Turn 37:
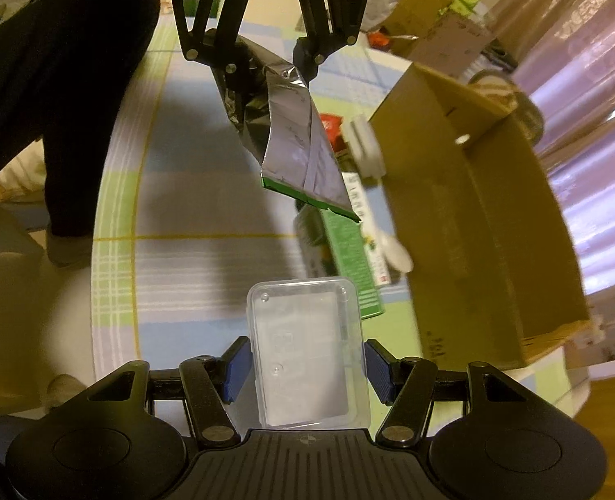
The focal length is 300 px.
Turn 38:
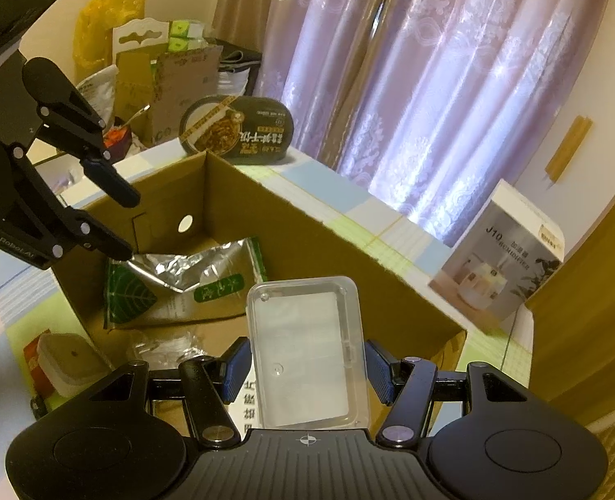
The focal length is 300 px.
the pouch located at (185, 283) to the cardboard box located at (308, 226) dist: 136 millimeters.
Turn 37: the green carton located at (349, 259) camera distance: 222 millimeters.
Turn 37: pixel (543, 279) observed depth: 320 millimeters.
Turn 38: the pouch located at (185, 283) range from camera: 292 millimeters.
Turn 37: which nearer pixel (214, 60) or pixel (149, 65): Pixel (214, 60).
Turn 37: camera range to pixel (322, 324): 130 millimeters.
